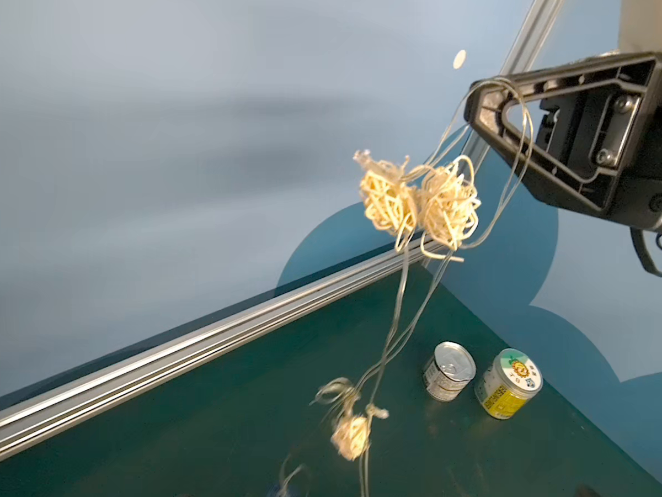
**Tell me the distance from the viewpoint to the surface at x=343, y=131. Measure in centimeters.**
46.8

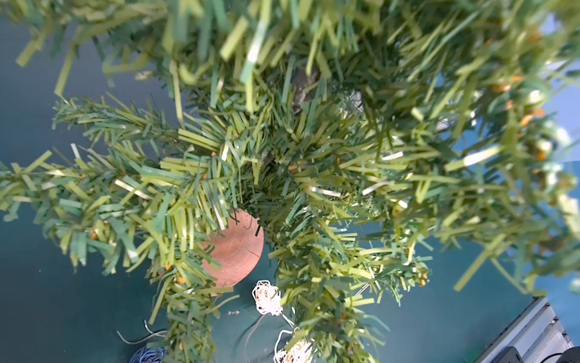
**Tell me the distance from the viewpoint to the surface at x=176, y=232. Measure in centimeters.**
10.3

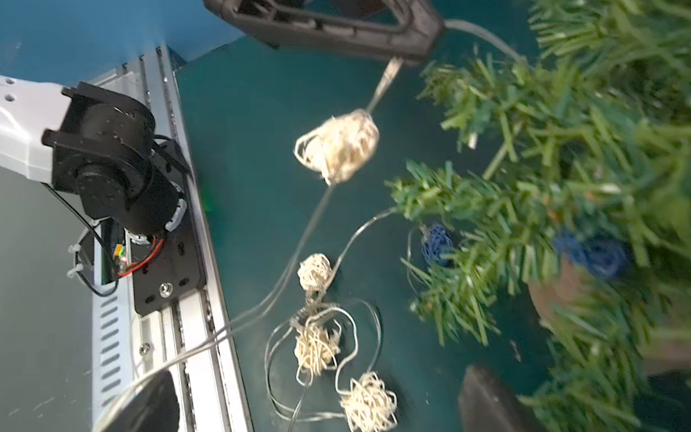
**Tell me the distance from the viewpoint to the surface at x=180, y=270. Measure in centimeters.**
37.2

